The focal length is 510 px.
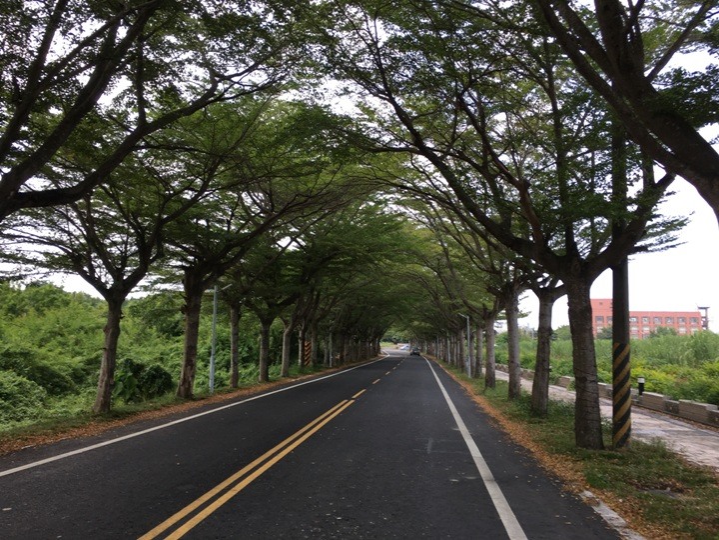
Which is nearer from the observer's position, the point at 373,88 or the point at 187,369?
the point at 373,88

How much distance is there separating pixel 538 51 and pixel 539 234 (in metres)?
3.36

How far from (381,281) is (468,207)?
25634 millimetres

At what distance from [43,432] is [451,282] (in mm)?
21759

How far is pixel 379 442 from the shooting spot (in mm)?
9492

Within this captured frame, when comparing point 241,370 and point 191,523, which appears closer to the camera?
point 191,523

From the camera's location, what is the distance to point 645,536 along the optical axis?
5.05 m

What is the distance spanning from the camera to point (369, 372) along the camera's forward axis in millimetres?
35000

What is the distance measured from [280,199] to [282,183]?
1.65 metres

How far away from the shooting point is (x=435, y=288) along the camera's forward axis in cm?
3362

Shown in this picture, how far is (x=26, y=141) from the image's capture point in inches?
408

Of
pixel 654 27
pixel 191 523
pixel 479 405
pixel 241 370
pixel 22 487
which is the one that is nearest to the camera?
pixel 191 523

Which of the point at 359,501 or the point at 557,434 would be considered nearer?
the point at 359,501

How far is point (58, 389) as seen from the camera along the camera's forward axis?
27.2m

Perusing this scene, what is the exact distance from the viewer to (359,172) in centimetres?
1655

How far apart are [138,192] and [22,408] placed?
1254 cm

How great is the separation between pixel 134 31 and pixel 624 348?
1027 centimetres

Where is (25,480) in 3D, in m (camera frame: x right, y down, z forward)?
(-4.26, 2.68, 6.47)

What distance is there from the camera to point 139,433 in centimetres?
1012

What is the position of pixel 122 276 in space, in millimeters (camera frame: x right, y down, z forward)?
(-6564, 180, 14031)

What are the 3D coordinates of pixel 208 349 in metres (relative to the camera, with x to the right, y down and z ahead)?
(-13.02, 6.83, 43.62)

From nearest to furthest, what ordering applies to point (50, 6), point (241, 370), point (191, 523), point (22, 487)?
point (191, 523)
point (22, 487)
point (50, 6)
point (241, 370)

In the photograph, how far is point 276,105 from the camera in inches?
608
